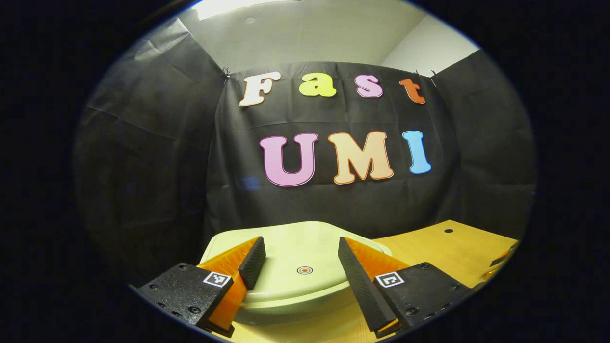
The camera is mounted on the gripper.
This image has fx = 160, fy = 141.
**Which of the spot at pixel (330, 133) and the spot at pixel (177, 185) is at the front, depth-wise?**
The spot at pixel (177, 185)

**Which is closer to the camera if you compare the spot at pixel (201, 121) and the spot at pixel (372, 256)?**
The spot at pixel (372, 256)

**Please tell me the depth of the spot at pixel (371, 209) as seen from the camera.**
0.718 m

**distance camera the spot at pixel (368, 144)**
0.750 m

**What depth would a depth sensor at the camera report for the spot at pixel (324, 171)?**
0.750 m

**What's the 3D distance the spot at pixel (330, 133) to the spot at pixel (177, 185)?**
0.774 m

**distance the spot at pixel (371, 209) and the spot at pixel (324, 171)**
0.329 m

